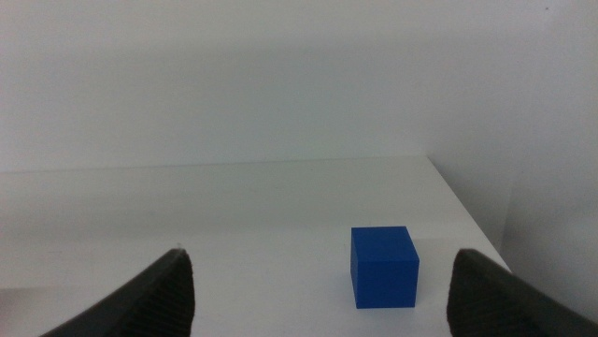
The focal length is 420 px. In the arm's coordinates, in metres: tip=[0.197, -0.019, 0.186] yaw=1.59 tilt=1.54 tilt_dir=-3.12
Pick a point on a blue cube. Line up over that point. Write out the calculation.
Blue cube: at (385, 260)
Spot straight below the gripper: below the picture
Offset right in the picture ≈ 0.059 m
Offset up in the picture ≈ 0.190 m
Picture right, in the arm's axes = (cos(yaw), sin(yaw)) = (cos(1.59), sin(1.59)) = (-0.019, 1.000)
Picture up, in the arm's axes = (-sin(yaw), cos(yaw)) = (-1.000, -0.019)
Move = offset right · picture right + offset up · picture up = 0.059 · (-0.019, 1.000) + 0.190 · (-1.000, -0.019) = (-0.191, 0.055) m
Goal = tip + move = (0.197, -0.019) + (-0.191, 0.055) = (0.006, 0.036) m
Length of the move = √((-0.191)² + 0.055²) = 0.199 m
Lined up already (within 0.02 m)? 0.199 ≥ 0.02, so no
